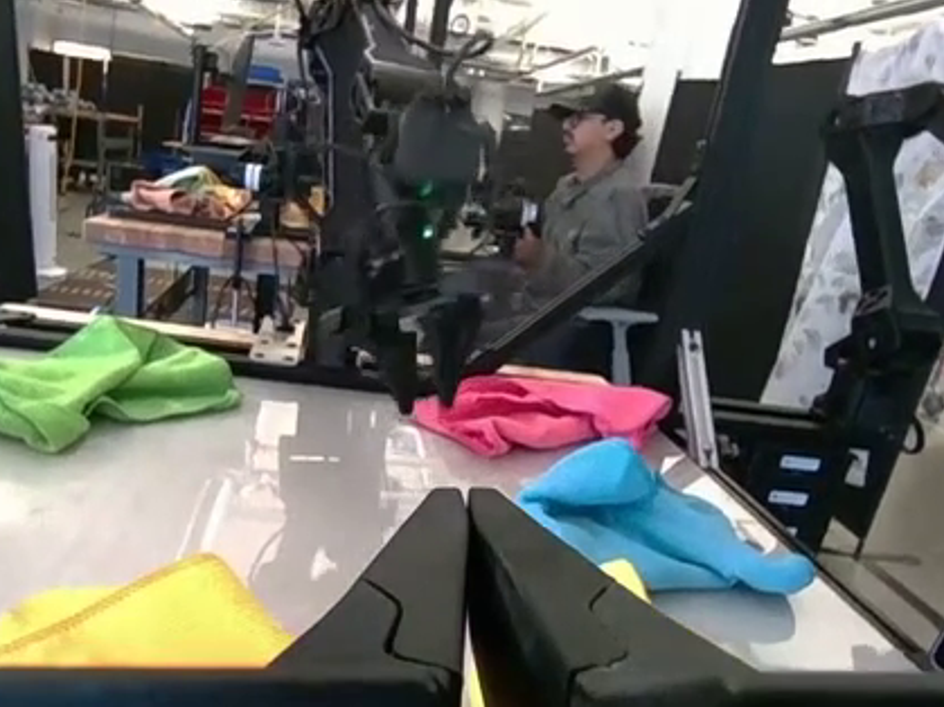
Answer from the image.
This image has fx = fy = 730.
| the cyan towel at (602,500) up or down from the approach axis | down |
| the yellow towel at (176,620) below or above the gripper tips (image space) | below |
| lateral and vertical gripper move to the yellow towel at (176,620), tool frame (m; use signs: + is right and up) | [-0.104, -0.132] |
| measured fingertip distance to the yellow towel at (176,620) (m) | 0.227 |
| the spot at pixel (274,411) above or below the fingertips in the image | above |
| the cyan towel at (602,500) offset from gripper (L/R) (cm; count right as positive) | +12.4 |
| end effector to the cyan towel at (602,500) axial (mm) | 348 |
